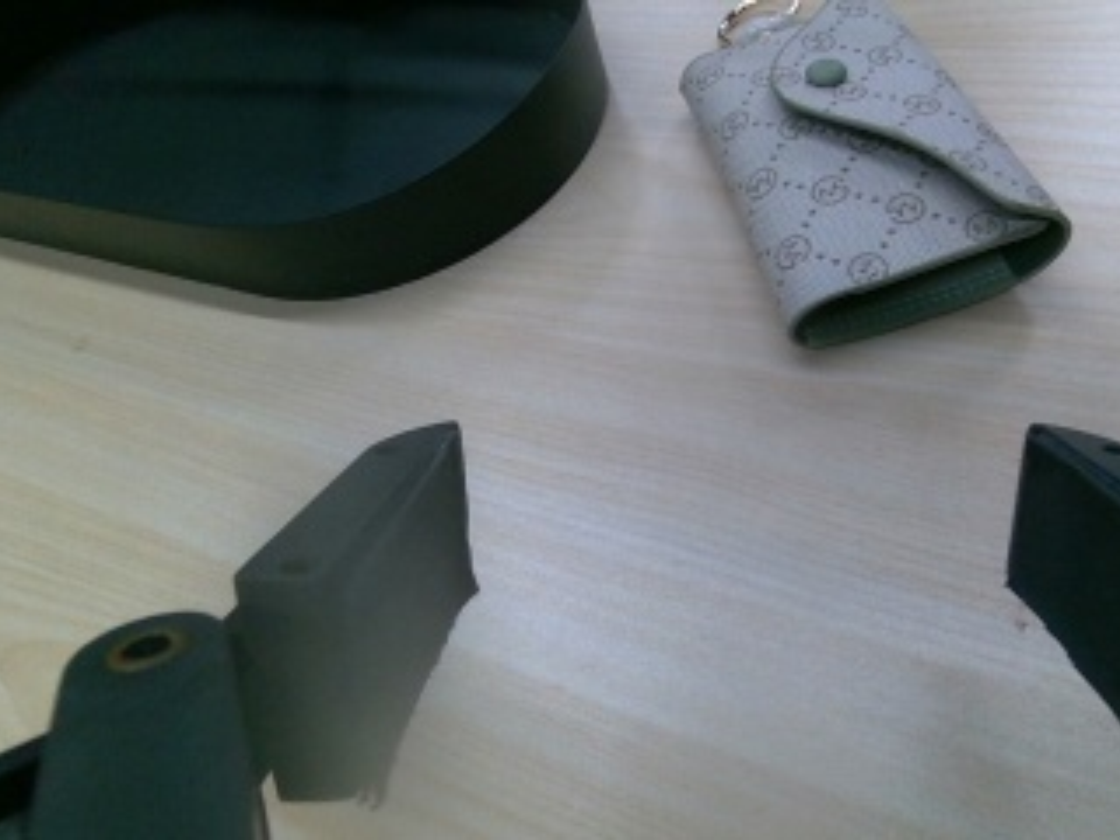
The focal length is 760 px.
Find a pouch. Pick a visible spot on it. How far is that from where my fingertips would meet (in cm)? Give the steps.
Where the fingertips would meet: pixel (731, 463), depth: about 11.2 cm
Pouch: pixel (866, 166), depth: about 17.8 cm
Forward = object depth - fingertip depth = 17.8 - 11.2 = 6.6 cm
Right of the fingertips: about 3.7 cm
Down from the fingertips: about -6.6 cm
Straight-line distance = sqrt(forward^2 + right^2 + down^2) = sqrt(6.6^2 + 3.7^2 + (-6.6)^2) = 10.0 cm
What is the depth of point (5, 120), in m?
0.318
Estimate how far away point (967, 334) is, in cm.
17.5
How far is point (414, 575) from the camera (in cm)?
8.3
